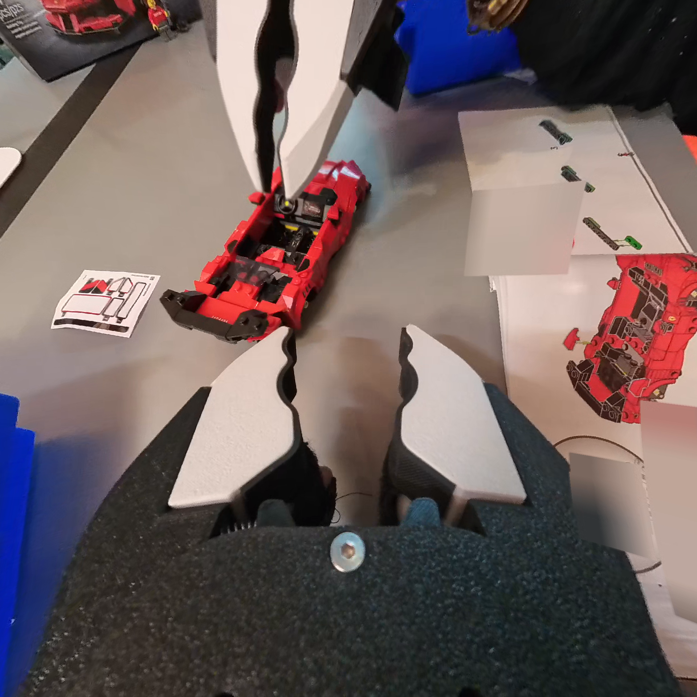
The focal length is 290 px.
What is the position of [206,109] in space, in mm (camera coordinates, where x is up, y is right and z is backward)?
(253, -150, -310)

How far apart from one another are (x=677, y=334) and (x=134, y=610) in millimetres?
234

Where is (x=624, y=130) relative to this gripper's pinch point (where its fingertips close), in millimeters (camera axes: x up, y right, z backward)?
(171, 227, -96)

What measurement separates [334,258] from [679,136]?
29.1 cm

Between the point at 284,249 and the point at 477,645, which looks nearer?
the point at 477,645

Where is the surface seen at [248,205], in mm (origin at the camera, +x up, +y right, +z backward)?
(120, -84, -245)

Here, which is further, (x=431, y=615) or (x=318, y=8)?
(x=318, y=8)

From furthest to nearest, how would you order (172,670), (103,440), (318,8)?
1. (103,440)
2. (318,8)
3. (172,670)

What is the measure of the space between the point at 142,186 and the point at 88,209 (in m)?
0.050

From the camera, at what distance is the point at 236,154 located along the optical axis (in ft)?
0.901

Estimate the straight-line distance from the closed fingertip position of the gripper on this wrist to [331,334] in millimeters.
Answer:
46

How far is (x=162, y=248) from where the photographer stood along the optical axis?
0.766 ft

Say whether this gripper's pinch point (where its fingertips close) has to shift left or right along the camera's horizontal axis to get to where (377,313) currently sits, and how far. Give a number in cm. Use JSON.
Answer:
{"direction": "right", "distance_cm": 1.9}

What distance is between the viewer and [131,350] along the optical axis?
197 mm

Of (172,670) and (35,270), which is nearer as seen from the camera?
(172,670)

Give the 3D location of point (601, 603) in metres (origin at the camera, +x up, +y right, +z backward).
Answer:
(-0.041, 0.041, -0.047)

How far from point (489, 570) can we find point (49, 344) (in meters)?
0.283

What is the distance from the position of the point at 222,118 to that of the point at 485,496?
39.3cm

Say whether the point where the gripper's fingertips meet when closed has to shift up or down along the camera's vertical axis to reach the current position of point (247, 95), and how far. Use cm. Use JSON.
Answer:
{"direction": "up", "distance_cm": 11.0}

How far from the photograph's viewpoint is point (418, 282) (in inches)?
7.84

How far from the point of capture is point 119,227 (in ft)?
0.814

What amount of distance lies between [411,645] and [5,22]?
62.1 cm

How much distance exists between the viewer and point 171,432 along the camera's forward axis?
7.7 centimetres

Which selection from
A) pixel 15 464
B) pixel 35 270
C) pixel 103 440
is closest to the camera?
pixel 15 464

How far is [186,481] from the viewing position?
6.5cm

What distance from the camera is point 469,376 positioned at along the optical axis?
0.311 ft

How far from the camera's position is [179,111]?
12.36 inches
